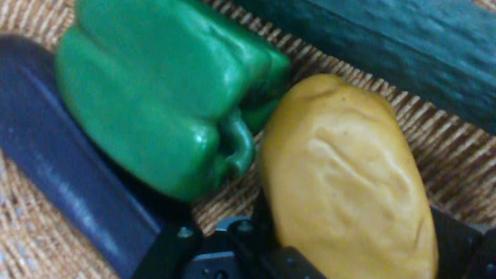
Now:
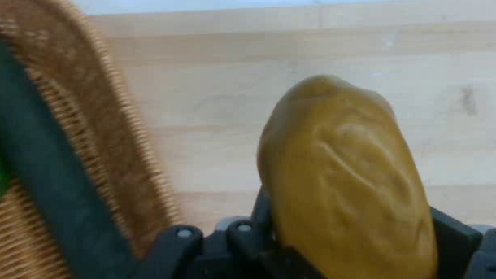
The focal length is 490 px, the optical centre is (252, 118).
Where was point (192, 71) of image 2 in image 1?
out of view
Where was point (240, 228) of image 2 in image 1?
on the gripper
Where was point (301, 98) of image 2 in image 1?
moved
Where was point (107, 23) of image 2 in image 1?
out of view
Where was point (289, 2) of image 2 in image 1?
out of view
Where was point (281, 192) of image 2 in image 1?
moved
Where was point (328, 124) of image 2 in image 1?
moved
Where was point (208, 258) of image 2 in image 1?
moved
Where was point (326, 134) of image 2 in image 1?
moved
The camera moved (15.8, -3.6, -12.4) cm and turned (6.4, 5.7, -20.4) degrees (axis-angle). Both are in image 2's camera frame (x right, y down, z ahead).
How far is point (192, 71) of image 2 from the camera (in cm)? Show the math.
In image 1: out of view, so can't triangulate
Depth by eye ≈ 37.0 cm
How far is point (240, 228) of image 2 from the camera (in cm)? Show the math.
In image 1: it moves with the camera, so can't triangulate
Depth by eye ≈ 13.6 cm
